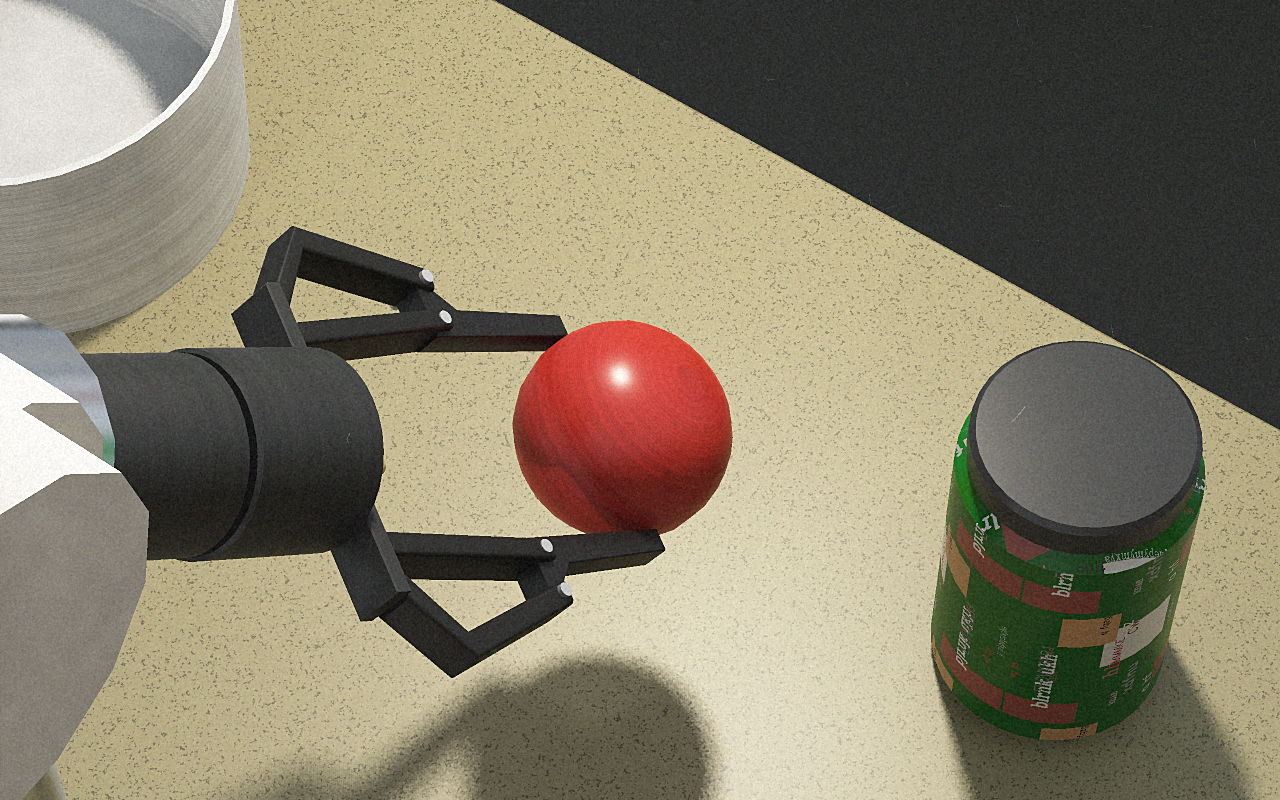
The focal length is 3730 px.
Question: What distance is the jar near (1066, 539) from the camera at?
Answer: 45.6 inches.

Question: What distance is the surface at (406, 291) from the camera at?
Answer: 45.6 inches.

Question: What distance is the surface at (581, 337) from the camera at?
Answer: 46.3 inches.

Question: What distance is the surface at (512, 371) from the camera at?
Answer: 53.0 inches.

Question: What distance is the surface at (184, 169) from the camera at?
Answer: 52.0 inches.

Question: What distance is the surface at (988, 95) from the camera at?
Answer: 93.4 inches.

